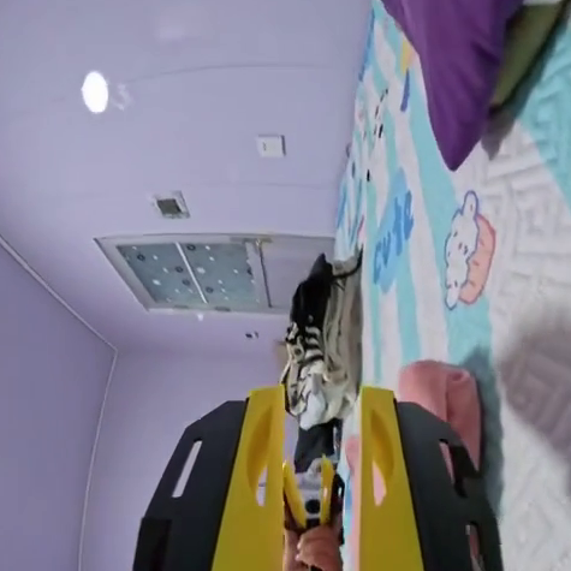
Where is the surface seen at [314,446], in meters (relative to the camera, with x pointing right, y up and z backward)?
(0.065, -0.373, -0.728)

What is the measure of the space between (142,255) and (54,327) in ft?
3.718

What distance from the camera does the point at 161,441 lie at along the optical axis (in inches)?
102.05

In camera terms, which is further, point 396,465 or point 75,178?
point 75,178

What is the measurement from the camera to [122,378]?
9.663 feet

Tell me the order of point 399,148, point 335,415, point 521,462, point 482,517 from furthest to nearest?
point 335,415
point 399,148
point 521,462
point 482,517

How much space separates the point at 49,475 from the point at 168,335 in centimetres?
148.5

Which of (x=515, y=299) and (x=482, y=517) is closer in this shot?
(x=482, y=517)

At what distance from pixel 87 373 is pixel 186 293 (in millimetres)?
1387

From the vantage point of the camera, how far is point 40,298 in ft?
6.939

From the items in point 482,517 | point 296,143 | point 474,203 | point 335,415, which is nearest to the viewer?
point 482,517

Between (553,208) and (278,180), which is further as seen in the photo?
(278,180)

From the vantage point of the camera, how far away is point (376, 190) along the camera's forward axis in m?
0.552

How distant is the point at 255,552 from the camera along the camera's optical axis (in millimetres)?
53

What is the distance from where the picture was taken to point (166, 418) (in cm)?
270.4

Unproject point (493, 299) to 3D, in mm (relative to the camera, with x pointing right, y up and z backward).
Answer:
(98, -2, -145)

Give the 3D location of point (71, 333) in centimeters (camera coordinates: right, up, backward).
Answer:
(-174.5, -27.9, -248.3)

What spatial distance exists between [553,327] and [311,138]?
118.6 cm

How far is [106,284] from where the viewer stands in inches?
83.58

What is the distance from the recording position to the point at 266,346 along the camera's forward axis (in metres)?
2.703

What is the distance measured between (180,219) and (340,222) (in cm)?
75.0

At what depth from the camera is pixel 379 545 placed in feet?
0.173

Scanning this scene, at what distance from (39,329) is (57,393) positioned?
0.539 meters
